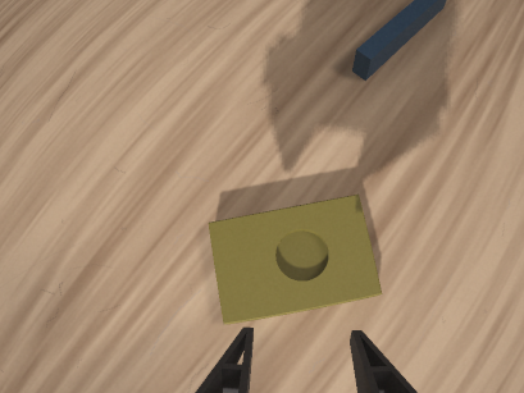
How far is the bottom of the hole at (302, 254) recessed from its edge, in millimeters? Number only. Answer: 4
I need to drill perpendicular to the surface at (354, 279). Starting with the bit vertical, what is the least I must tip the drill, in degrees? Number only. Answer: 0
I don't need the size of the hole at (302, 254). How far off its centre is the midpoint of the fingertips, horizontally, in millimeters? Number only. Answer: 29
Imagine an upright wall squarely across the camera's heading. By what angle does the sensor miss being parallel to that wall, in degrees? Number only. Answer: 71
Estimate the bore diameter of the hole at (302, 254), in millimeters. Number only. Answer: 20
